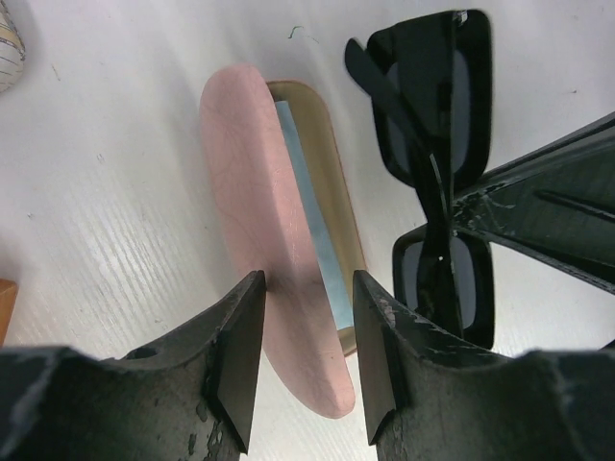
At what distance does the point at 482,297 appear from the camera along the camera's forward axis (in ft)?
0.555

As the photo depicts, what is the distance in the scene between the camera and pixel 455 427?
2.00 inches

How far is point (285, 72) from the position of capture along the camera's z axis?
0.688 ft

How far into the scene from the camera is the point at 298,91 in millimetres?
210

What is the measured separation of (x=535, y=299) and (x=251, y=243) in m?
0.232

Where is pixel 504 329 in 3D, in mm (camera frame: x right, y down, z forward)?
(141, 74, 276)

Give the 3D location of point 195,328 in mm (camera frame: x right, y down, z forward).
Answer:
(-28, 23, 87)

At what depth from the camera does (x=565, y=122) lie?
27.0 centimetres

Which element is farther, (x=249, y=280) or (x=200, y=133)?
(x=200, y=133)

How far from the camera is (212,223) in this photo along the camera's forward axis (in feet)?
0.680

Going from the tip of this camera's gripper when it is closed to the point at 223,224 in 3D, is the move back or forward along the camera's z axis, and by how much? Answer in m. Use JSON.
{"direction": "forward", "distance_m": 0.049}

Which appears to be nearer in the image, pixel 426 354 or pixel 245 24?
pixel 426 354

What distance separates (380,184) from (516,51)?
0.444 feet

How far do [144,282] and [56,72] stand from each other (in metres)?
0.112

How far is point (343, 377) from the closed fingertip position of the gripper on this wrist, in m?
0.042

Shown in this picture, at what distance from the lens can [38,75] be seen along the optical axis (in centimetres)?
17.7

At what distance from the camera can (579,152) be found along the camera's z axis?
0.124 metres

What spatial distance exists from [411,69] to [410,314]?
0.276 ft

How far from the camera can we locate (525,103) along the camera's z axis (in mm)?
258

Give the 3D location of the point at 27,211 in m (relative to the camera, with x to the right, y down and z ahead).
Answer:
(-0.140, -0.009, 0.181)

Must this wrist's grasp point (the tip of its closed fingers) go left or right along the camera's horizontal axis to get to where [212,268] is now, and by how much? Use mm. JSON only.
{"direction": "left", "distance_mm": 54}

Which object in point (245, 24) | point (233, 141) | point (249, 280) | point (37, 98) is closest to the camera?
point (249, 280)

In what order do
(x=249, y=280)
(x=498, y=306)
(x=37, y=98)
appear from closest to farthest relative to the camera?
(x=249, y=280) → (x=37, y=98) → (x=498, y=306)

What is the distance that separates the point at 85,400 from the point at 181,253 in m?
0.175

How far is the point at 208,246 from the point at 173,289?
3.0 cm

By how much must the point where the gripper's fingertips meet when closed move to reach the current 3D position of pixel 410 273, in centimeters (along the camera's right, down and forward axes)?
(4.7, 0.1, 2.1)

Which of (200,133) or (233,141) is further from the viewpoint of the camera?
(200,133)
